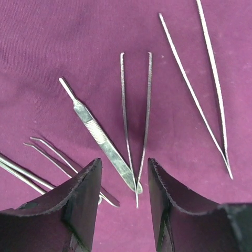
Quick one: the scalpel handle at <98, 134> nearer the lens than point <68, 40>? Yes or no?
no
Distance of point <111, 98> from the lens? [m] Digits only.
0.138
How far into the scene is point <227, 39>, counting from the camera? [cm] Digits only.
11.6
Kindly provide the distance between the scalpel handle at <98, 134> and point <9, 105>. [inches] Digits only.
2.5
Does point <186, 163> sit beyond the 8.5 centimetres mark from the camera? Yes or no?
yes
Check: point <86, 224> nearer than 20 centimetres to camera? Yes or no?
yes
